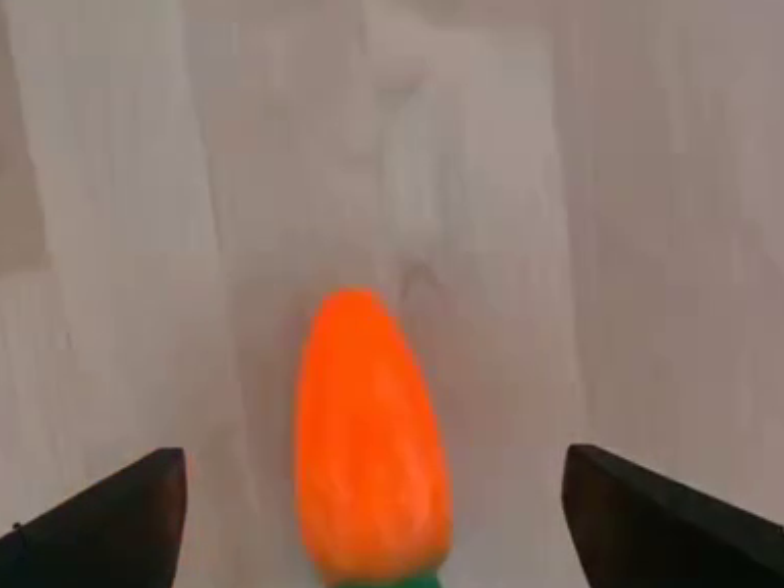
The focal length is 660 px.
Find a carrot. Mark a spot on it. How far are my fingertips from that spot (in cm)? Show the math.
Where the fingertips would meet: at (372, 470), depth ~ 10.9 cm
Carrot: at (372, 466), depth ~ 15.7 cm
Forward = object depth - fingertip depth = 15.7 - 10.9 = 4.8 cm
Right of the fingertips ~ 0.5 cm
Down from the fingertips ~ 0.7 cm
Distance = sqrt(forward**2 + right**2 + down**2) = sqrt(4.8**2 + 0.5**2 + 0.7**2) = 4.9 cm
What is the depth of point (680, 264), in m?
0.185
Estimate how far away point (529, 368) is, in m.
0.188
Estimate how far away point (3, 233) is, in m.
0.188
